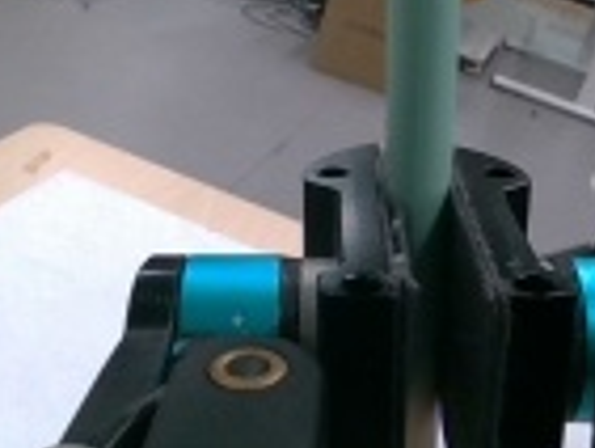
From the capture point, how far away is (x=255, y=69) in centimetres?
297.2

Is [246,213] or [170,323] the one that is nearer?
[170,323]

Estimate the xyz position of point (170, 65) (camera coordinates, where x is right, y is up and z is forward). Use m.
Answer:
(-0.385, 0.485, 2.792)

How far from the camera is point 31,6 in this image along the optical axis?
2.920 m

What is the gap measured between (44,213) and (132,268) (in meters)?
0.083

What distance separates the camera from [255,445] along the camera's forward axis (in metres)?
0.062

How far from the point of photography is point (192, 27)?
317.7cm

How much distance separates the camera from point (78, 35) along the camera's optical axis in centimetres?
279.0

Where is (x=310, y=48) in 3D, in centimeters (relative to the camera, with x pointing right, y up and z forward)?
(4.7, 63.9, 331.4)

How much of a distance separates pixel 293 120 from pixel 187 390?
8.606 ft

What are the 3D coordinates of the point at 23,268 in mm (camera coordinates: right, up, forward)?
(-172, -27, 582)

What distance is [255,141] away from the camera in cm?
245.6

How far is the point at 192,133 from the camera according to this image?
2.406 m

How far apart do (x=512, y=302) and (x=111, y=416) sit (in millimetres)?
34

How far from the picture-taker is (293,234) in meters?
0.738

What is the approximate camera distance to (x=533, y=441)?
8.0 centimetres

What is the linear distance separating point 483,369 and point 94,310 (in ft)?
1.654

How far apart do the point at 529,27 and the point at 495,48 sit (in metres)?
0.653

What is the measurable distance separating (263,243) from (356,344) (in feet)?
2.058
